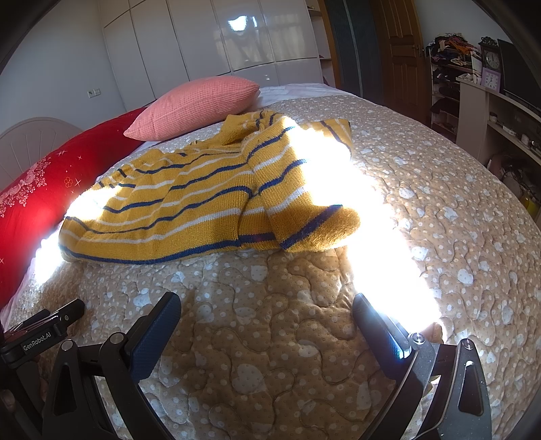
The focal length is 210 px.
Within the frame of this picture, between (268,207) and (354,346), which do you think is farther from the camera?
(268,207)

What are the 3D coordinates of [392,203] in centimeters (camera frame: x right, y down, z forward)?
(10.5, -2.5, 15.0)

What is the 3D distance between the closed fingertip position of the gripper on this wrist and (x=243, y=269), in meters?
0.023

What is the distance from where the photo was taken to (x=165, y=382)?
8.7 cm

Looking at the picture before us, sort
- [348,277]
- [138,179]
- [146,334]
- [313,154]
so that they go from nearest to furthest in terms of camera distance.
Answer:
[146,334] < [348,277] < [313,154] < [138,179]

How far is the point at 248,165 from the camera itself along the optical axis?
172mm

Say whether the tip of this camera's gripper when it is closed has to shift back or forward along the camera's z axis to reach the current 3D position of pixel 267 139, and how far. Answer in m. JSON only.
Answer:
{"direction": "forward", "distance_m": 0.033}

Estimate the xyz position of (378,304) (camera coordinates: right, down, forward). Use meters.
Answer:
(0.062, 0.040, 0.099)

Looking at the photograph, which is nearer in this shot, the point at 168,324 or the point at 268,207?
the point at 168,324

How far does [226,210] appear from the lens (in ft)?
0.452

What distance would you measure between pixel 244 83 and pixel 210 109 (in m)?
0.117

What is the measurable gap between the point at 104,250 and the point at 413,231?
10.75 inches

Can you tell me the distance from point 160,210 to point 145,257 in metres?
0.051

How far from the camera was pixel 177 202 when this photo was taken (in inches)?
7.15

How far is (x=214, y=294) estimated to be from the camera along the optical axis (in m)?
0.129

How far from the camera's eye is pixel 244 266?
14.1 cm

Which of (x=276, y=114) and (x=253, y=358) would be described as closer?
(x=253, y=358)

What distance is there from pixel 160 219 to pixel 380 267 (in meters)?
0.179

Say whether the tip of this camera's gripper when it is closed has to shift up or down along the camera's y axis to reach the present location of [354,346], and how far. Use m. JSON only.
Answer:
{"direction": "down", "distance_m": 0.020}

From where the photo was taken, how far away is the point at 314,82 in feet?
5.299

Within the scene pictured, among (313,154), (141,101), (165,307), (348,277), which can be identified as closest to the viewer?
(165,307)

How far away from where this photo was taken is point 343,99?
0.477 meters

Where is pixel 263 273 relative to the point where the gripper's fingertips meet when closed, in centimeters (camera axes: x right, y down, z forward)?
(-0.3, -1.0, 0.4)

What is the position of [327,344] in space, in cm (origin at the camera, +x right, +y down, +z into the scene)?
(3.1, 5.6, 9.1)

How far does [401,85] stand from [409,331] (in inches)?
114.55

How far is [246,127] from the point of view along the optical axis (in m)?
0.222

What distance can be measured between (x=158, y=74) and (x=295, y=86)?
5.356 ft
